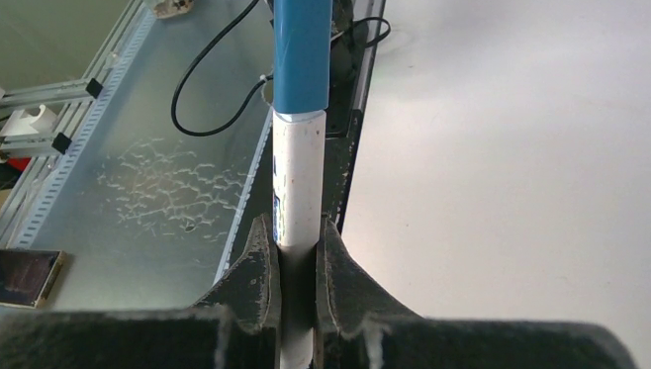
- delta depth the point at (118, 293) vs the point at (574, 129) (cm)? No need to be exact. Number only.
= 7
- From where the camera is, is the white pen at (296, 179) the more distant one compared to the point at (76, 151)? Answer yes or no.
= No.
- The point at (424, 190) and the point at (58, 256): which of them is farther from the lens?
= point at (58, 256)
